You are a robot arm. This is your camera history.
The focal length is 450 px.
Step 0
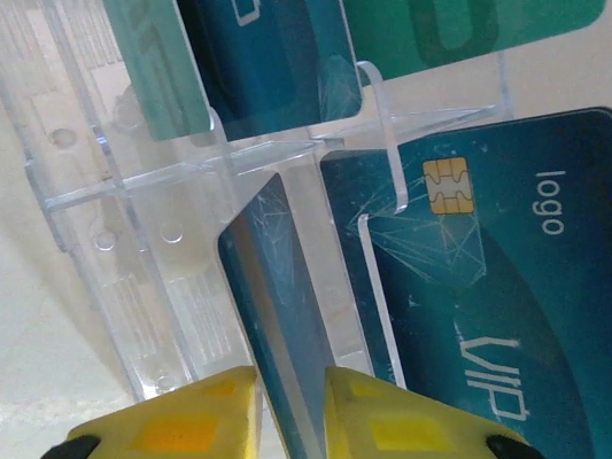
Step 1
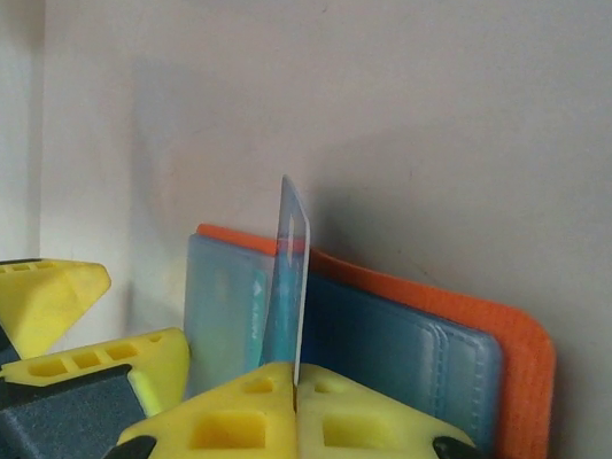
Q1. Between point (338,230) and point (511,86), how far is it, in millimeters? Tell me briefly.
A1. They're about 55 mm apart.

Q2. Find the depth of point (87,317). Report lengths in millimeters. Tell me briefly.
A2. Approximately 351 mm.

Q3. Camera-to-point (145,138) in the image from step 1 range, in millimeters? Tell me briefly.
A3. Around 245 mm.

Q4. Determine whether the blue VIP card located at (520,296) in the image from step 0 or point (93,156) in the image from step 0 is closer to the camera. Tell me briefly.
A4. It's the blue VIP card located at (520,296) in the image from step 0.

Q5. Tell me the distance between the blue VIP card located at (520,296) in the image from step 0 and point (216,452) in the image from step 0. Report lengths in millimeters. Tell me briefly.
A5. That's roughly 62 mm.

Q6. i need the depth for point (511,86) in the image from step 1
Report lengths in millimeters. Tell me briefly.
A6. Roughly 85 mm from the viewpoint.

